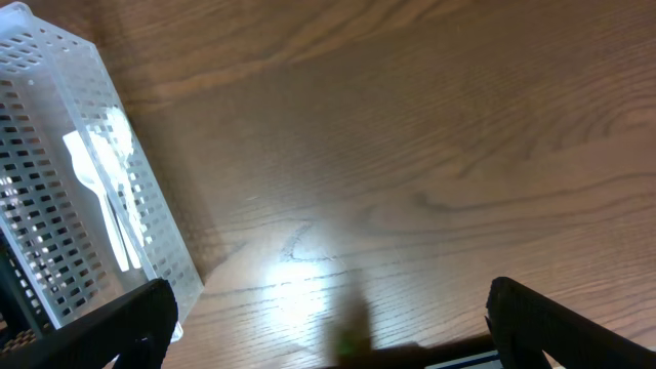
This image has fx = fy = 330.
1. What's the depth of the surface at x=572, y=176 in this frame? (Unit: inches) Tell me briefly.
Approximately 14.6 inches.
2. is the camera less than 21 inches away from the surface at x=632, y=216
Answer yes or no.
Yes.
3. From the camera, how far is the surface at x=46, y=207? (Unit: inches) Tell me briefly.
Approximately 14.3 inches.
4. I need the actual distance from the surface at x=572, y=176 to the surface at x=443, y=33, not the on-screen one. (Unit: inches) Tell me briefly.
Estimated: 8.5 inches.
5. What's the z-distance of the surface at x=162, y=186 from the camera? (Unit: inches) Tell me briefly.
Approximately 15.7 inches.
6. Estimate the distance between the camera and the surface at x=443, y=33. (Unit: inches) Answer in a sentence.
The depth is 13.9 inches.
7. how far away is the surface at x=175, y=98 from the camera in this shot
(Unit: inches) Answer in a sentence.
The surface at x=175, y=98 sits about 15.0 inches away.
